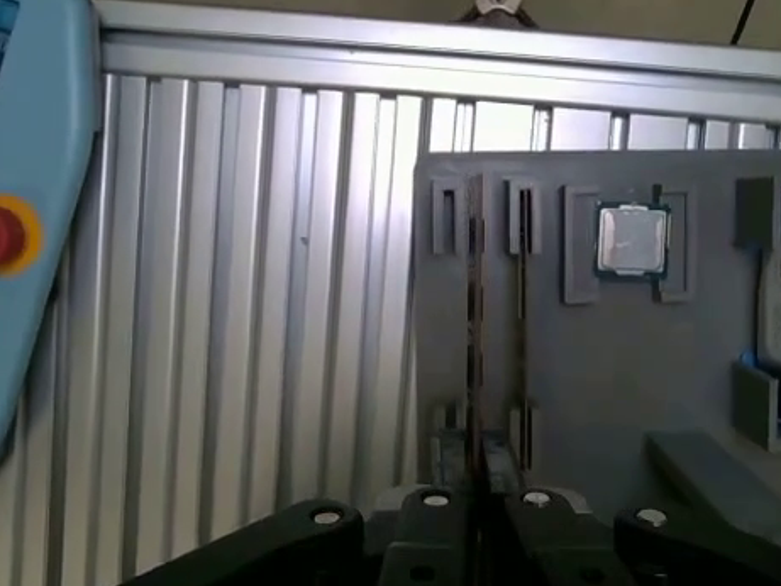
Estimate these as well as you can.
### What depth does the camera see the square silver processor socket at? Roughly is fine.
Approximately 0.32 m

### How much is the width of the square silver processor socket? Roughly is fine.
Approximately 0.03 m

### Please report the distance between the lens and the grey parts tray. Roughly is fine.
Approximately 0.34 m

